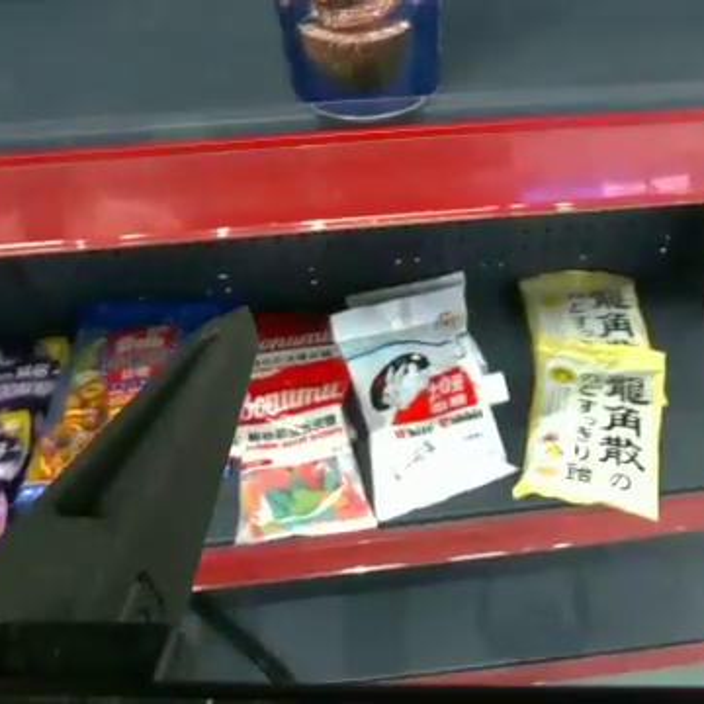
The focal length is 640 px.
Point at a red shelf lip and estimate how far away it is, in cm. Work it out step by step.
Position in the image: (92, 198)
Endpoints: (447, 125), (454, 219)
Apparent span = √((454 - 447)² + (219 - 125)²) = 94 px
True span ≈ 3.8 cm
Distance from the camera = focal length · true span / apparent span = 640 · 3.8 / 94 = 25.9 cm
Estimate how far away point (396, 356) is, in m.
0.65
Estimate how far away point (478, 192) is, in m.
0.27
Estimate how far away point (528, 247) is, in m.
0.74
